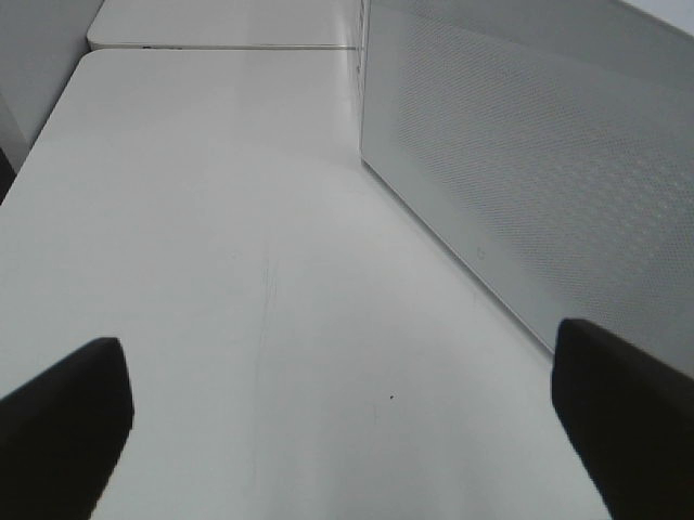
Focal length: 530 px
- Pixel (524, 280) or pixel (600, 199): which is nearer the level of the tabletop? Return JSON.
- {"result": "pixel (524, 280)"}
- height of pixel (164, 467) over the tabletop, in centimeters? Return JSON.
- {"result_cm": 0.0}
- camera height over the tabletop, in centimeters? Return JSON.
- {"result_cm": 36.6}
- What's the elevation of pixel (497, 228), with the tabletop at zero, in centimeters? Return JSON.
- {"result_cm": 7.1}
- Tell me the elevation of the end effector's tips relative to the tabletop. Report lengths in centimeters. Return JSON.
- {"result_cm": 25.5}
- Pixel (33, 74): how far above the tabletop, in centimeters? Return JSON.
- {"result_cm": 4.3}
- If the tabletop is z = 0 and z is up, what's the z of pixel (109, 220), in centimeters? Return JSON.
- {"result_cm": 0.0}
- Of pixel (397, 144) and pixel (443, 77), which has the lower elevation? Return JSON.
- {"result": "pixel (397, 144)"}
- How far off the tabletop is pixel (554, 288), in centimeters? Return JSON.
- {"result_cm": 6.4}
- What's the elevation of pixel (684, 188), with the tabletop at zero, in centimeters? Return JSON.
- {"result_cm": 18.7}
